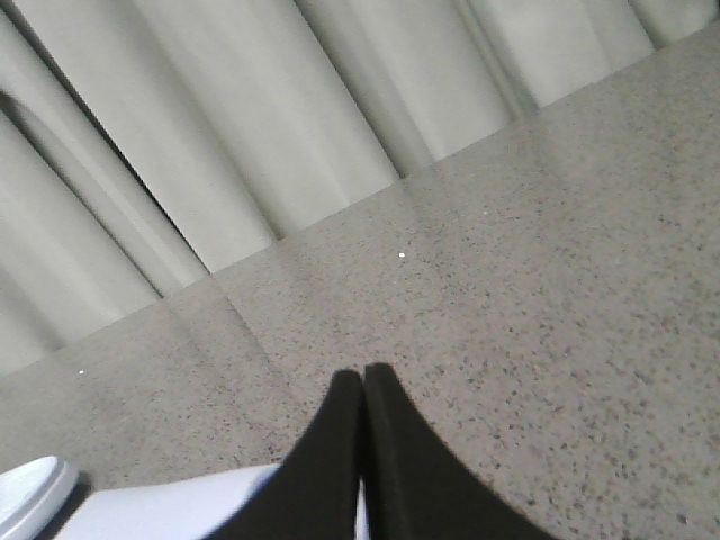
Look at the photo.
Q1. The spot at pixel (610,367) and the spot at pixel (350,462): which of them is farther from the lens?
A1. spot at pixel (610,367)

Q2. distance camera the spot at pixel (377,515)
Answer in millimeters. Roughly is fine. Leave out the unit.
A2. 77

Q3. How far is the spot at pixel (504,245) from me, looking through this camera? Answer in millimeters. Roughly is fine. Leave out the unit.
A3. 367

